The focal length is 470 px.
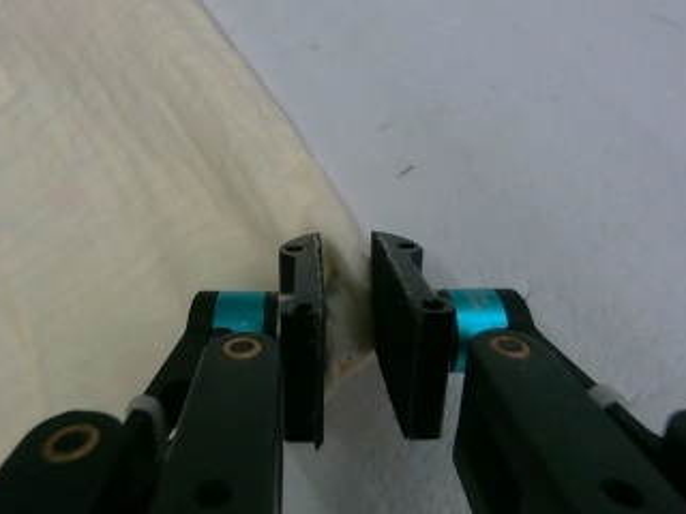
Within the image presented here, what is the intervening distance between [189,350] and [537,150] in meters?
0.10

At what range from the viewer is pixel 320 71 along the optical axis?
13.4cm

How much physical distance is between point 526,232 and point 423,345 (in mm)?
52

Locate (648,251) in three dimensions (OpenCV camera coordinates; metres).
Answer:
(0.067, -0.001, 0.109)

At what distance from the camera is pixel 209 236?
0.341 ft

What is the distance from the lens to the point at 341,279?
0.10m

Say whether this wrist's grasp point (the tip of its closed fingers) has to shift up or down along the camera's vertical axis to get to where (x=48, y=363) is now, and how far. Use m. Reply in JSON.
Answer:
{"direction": "down", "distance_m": 0.020}

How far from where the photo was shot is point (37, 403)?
9.6 centimetres

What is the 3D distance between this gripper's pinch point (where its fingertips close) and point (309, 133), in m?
0.04

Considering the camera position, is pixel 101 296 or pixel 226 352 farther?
pixel 101 296

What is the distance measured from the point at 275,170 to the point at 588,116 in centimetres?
7.8

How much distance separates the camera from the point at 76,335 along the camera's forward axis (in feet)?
0.39

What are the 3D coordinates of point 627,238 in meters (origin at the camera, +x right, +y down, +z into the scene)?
(0.063, -0.004, 0.111)

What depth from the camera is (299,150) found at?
0.12m

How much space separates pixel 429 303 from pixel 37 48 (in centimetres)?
15.9

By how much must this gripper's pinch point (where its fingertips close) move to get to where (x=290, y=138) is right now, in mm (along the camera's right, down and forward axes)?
(-11, -37, 8)

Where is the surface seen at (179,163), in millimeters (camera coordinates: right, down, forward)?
(-42, -24, 114)

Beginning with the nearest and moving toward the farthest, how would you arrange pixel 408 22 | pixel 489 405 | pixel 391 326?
pixel 489 405, pixel 391 326, pixel 408 22

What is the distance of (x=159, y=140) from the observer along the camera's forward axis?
119mm

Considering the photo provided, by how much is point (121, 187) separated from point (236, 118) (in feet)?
0.12

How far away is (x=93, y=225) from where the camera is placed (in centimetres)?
12.6

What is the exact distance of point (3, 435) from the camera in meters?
0.10

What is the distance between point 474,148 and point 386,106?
26mm

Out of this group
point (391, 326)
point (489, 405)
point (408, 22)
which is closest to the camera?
point (489, 405)

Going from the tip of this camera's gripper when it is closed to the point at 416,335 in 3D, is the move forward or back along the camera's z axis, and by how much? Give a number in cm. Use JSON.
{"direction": "back", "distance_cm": 3.8}

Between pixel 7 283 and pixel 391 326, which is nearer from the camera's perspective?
pixel 391 326
